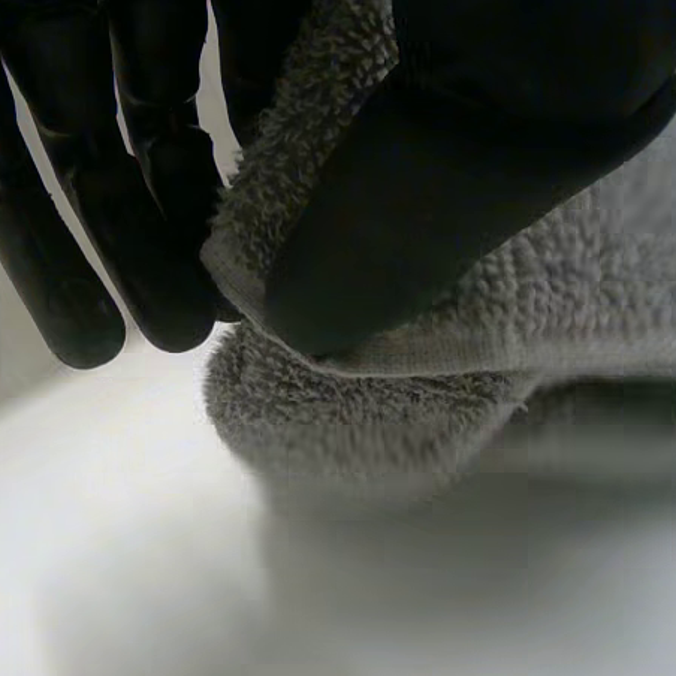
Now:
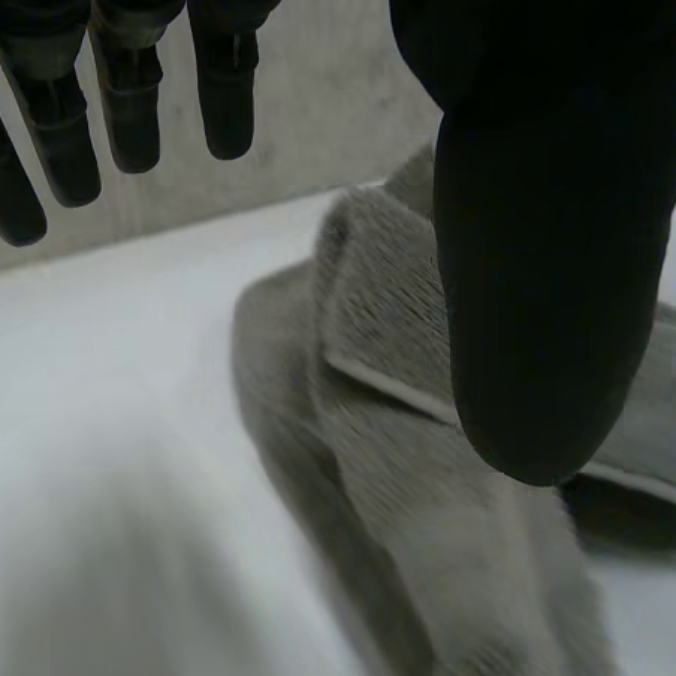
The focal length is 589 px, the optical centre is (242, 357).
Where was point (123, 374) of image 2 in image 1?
[191, 512]
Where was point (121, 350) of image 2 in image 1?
[177, 479]
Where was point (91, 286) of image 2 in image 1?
[112, 403]
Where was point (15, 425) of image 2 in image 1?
[73, 624]
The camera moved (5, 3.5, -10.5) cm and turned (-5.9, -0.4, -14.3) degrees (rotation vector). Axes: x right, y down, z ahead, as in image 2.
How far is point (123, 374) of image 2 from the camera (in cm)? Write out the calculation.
Same point in image 1: (191, 512)
Lens distortion: small
Without the rotation = (191, 512) rotated by (5.9, 0.4, 14.3) degrees = (168, 433)
Shift in y = 433 - 374 = 59 px
Pixels from centre = 433 - 357 = 76 px
Depth = (focal length * move down - pixels from centre * move ahead) / shift = (589 * 3.5 - 76 * (-10.5)) / 59 = (2061.5 - (-798)) / 59 = 2859.5 / 59 = 48.5 cm
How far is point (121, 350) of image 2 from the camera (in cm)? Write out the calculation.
Same point in image 1: (177, 479)
Lens distortion: small
Without the rotation = (177, 479) rotated by (5.9, 0.4, 14.3) degrees = (162, 398)
Shift in y = 398 - 350 = 48 px
Pixels from centre = 398 - 357 = 41 px
Depth = (focal length * move down - pixels from centre * move ahead) / shift = (589 * 3.5 - 41 * (-10.5)) / 48 = (2061.5 - (-430.5)) / 48 = 2492 / 48 = 51.9 cm
